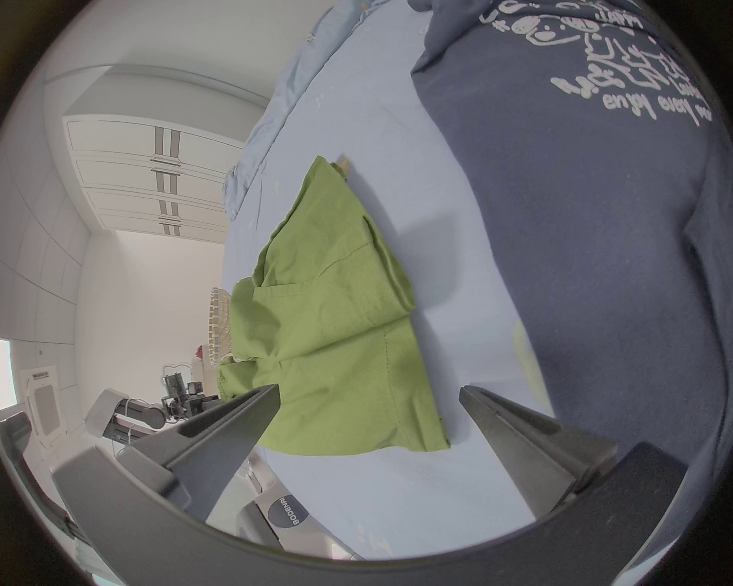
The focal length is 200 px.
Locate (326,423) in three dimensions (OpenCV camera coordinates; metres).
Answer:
(-0.033, 0.110, 0.148)

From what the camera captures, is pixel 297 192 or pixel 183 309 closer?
pixel 297 192

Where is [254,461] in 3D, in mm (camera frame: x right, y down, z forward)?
(-283, 428, 366)

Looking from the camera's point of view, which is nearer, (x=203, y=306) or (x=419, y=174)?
(x=419, y=174)

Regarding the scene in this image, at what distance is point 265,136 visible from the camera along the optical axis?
1.693 feet

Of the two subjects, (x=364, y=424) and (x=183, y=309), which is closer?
(x=364, y=424)

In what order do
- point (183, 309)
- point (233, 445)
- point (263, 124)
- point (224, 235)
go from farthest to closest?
point (183, 309)
point (224, 235)
point (263, 124)
point (233, 445)

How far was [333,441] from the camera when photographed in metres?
0.14

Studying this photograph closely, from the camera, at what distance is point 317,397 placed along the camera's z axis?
16.6 cm

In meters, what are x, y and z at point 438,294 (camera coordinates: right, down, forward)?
(0.039, 0.001, 0.102)

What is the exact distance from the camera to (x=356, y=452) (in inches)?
4.80

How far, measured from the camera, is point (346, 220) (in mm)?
148

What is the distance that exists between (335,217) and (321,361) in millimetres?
123

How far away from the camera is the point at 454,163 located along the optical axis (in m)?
0.10

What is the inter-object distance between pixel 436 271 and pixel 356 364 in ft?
0.27

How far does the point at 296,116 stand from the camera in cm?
36.7

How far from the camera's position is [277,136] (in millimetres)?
477

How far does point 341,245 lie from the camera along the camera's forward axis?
0.453 feet

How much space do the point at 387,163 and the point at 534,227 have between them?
117mm

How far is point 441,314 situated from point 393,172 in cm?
10.8

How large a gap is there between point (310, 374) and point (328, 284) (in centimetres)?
9.3

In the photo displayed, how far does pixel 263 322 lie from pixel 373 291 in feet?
0.62

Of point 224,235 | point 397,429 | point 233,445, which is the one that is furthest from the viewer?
point 224,235
